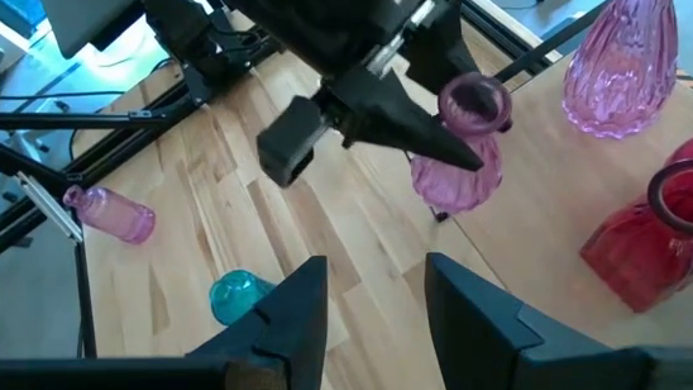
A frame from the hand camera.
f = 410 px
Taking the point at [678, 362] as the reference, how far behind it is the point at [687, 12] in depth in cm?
135.1 centimeters
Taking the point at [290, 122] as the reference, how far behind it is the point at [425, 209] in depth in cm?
30.8 centimeters
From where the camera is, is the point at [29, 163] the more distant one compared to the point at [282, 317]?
yes
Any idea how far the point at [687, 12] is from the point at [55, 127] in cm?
183.7 centimeters
